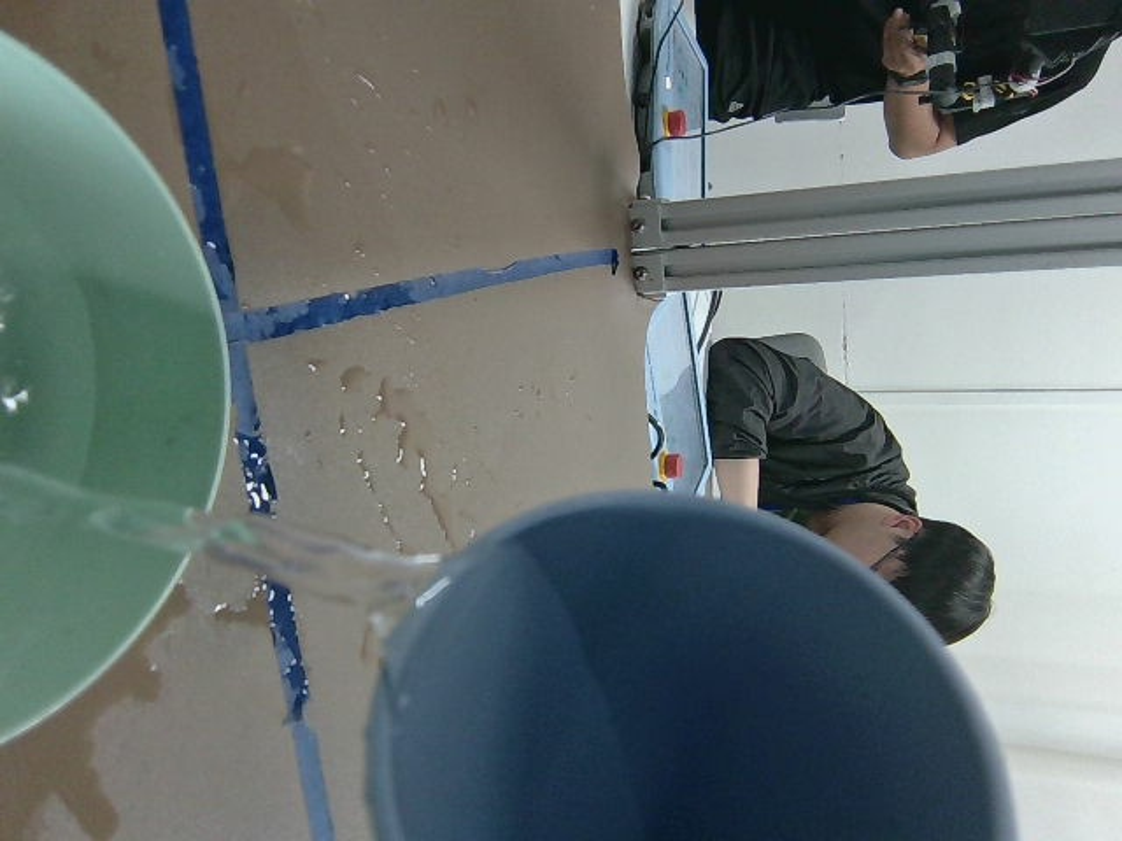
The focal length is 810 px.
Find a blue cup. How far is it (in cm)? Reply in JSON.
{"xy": [702, 703], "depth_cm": 17.8}
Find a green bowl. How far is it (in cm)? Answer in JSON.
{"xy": [106, 351], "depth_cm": 17.8}
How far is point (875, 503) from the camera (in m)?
1.349
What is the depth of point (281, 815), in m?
0.259
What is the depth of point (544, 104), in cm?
44.6
